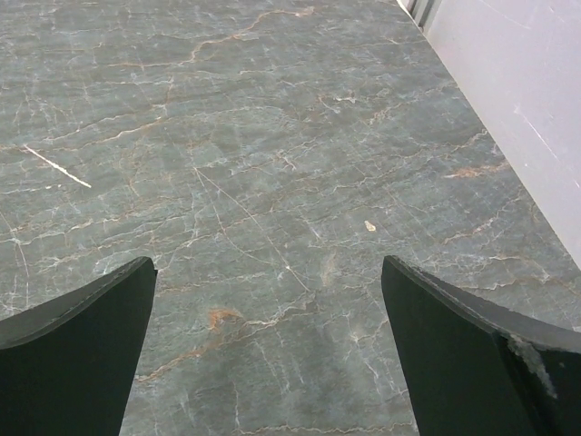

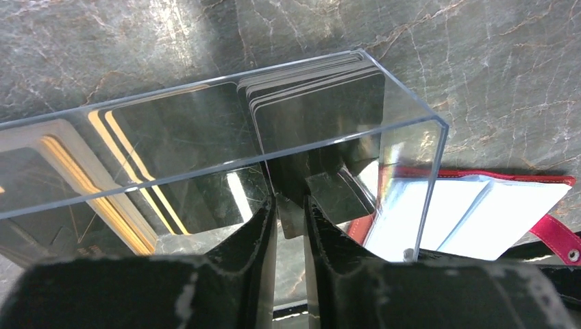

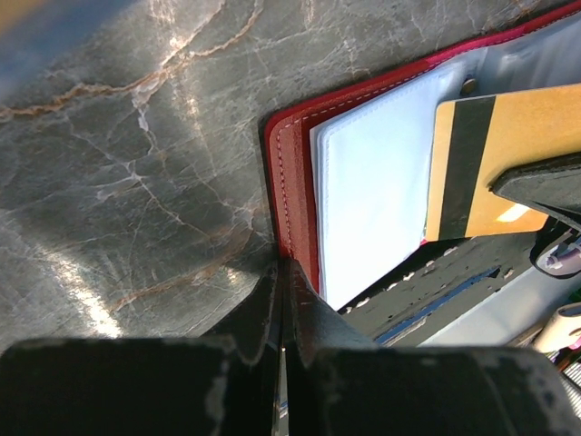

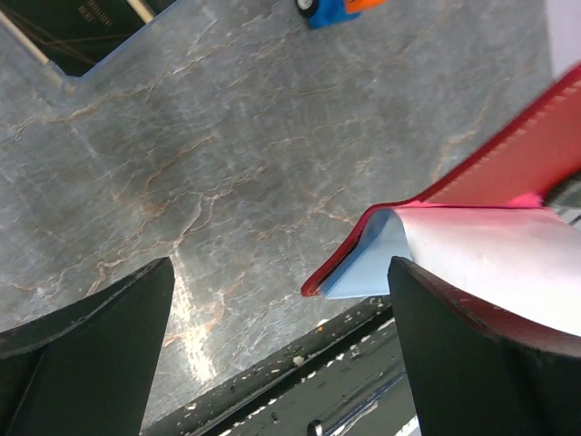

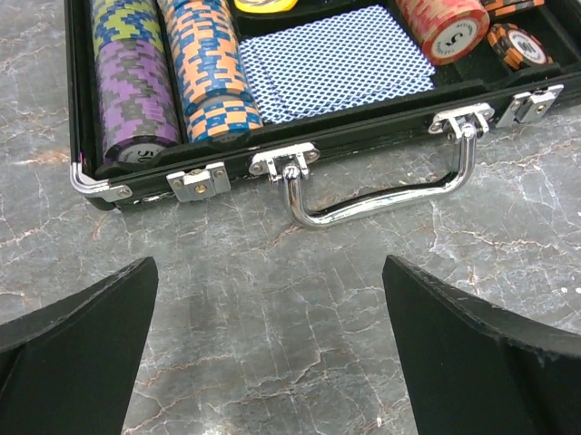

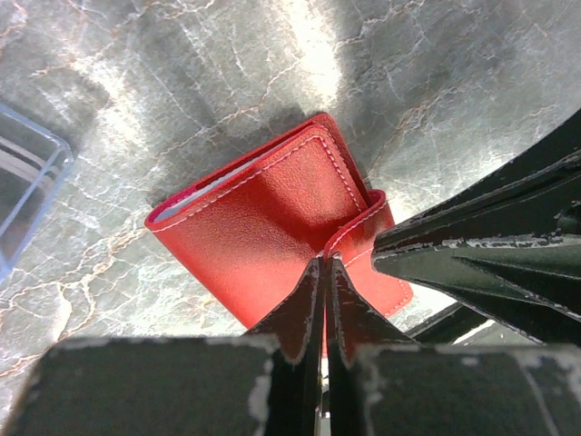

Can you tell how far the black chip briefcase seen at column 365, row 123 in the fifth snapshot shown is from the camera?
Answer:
The camera is 7.8 inches from the black chip briefcase seen at column 365, row 123 in the fifth snapshot shown.
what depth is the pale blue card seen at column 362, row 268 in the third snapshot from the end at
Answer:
About 6.6 inches.
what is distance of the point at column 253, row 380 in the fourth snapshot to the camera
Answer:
About 11.9 inches from the camera.
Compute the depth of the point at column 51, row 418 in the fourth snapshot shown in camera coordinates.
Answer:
That's 2.8 inches.
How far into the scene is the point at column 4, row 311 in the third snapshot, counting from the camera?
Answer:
Looks like 3.9 inches.
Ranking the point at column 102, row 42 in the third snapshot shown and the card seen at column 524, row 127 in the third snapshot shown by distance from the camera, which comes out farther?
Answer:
It's the card seen at column 524, row 127 in the third snapshot shown.
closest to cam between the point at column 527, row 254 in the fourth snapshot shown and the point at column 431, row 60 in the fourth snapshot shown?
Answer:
the point at column 527, row 254 in the fourth snapshot shown
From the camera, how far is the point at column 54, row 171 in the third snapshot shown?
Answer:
That's 3.3 inches.
